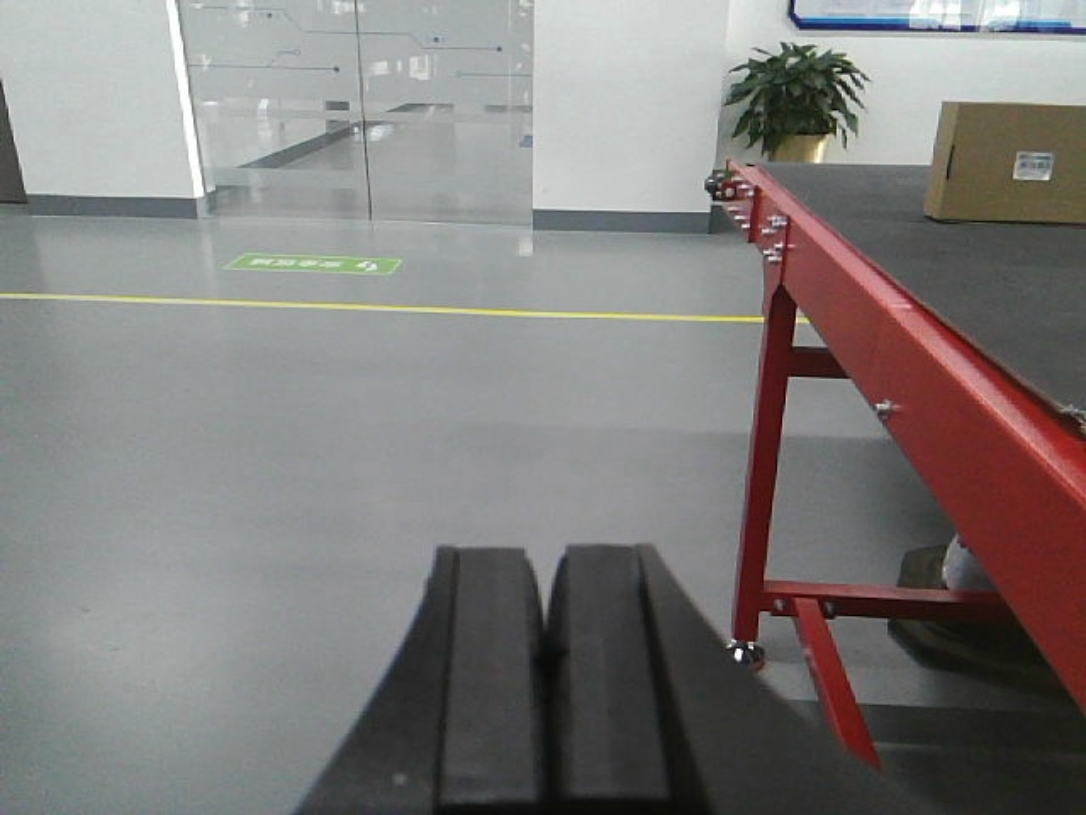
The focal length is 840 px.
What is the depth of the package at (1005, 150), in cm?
114.9
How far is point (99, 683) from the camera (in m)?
1.369
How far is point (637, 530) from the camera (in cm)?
178.7
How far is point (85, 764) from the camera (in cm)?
122.2
